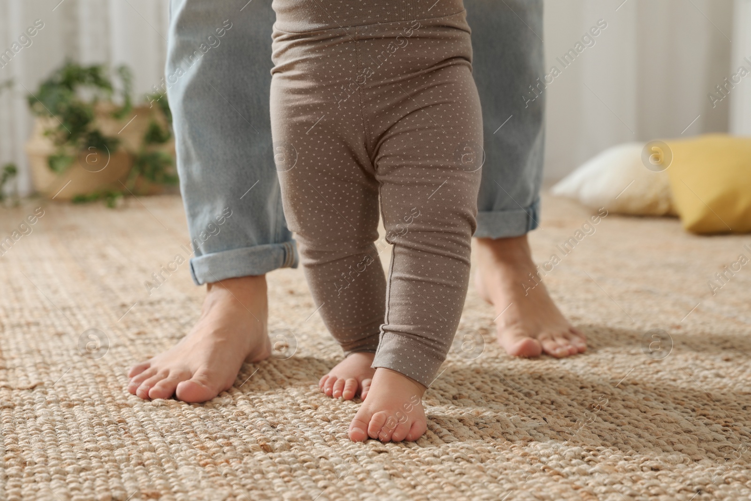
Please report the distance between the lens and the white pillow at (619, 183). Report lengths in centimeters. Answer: 177.2 cm
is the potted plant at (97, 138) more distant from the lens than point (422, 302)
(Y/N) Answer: Y
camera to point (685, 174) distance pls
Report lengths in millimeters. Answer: 1633 mm
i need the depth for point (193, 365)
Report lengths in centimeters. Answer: 88.2 cm
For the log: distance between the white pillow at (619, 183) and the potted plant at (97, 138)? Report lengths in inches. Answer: 39.2 in
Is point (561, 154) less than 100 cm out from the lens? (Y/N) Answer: N
